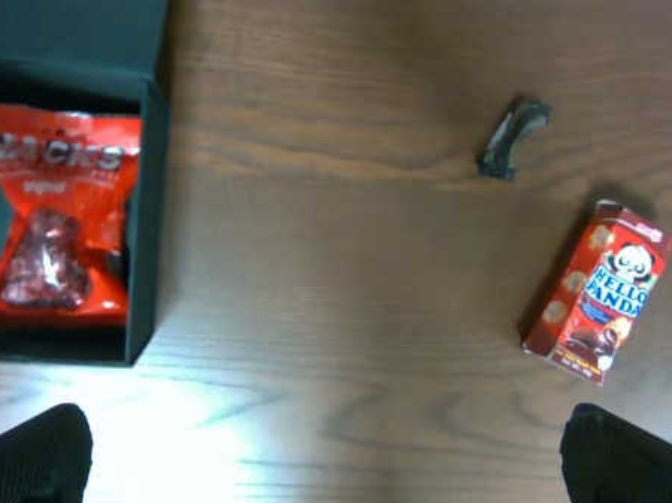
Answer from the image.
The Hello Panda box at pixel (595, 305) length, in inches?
~5.6 in
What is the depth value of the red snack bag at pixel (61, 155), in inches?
~12.6 in
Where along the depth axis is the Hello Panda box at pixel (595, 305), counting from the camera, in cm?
~40.3 cm
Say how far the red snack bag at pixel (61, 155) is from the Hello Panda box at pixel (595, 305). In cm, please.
~42.3 cm
